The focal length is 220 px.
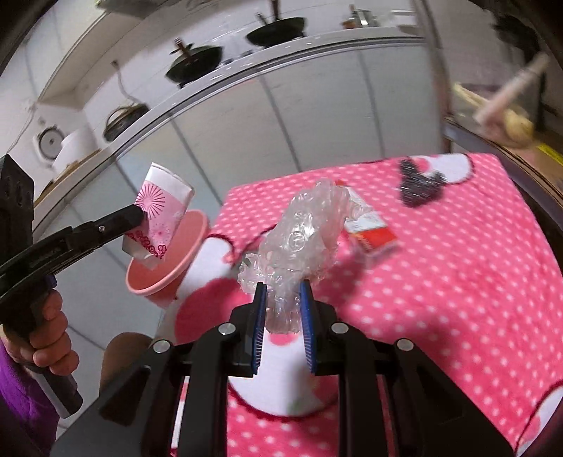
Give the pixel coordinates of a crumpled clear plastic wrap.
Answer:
(303, 232)

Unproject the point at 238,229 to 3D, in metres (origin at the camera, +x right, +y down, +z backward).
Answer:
(-0.070, -0.004, -0.338)

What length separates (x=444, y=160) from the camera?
10.23 inches

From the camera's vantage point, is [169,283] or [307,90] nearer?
[169,283]

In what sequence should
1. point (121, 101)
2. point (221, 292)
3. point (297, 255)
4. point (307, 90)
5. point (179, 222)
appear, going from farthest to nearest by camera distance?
point (121, 101) → point (307, 90) → point (221, 292) → point (179, 222) → point (297, 255)

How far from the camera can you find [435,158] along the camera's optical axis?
0.888 ft

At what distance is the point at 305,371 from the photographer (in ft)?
0.51

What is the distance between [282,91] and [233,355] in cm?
84.3

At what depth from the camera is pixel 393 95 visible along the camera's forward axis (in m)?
0.69

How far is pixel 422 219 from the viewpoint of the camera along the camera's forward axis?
22.1 cm

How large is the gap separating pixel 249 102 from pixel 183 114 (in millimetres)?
270

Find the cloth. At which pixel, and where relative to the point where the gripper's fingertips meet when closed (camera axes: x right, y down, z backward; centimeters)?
[440,264], offset (15.9, -0.3, -4.6)

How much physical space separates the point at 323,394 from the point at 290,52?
0.89 metres

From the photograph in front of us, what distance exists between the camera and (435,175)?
215 mm

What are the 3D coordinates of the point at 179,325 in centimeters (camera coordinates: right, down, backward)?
(-12.8, 11.7, -23.0)

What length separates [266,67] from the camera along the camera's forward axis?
62.5cm

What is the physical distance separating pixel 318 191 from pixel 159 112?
87.3 cm

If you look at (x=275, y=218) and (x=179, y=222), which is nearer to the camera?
(x=179, y=222)

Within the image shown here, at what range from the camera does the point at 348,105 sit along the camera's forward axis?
733mm

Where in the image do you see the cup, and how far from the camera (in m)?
[160,211], 0.162 m
